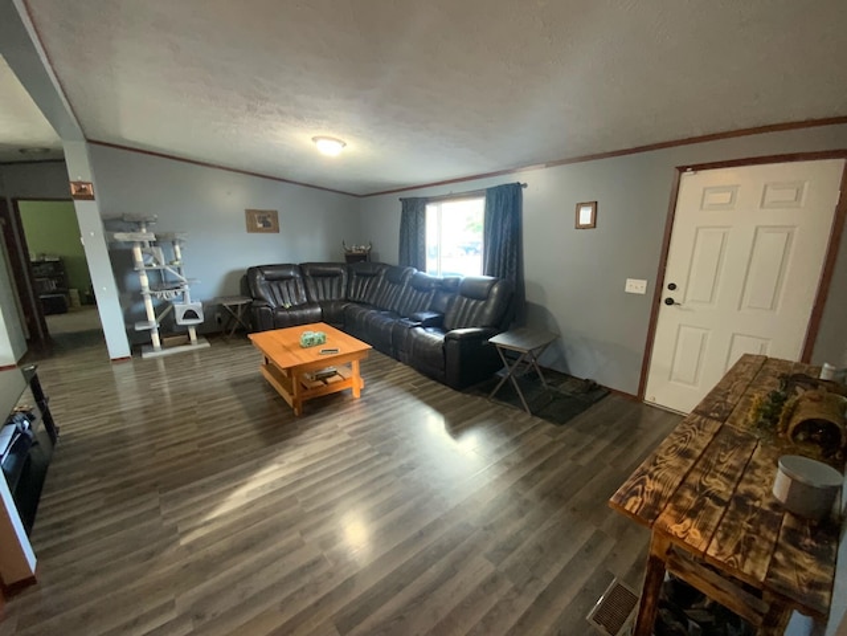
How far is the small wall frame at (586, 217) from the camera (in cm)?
307.2
